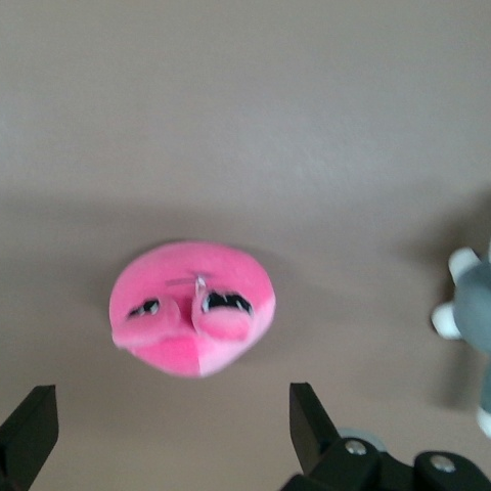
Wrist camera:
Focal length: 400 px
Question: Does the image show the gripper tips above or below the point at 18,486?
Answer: In the image, the gripper tips are above the point at 18,486.

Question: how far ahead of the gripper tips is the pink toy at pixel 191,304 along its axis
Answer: 8.0 inches along the approach axis.

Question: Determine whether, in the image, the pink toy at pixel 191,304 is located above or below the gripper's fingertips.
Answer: In the image, the pink toy at pixel 191,304 is above the gripper's fingertips.

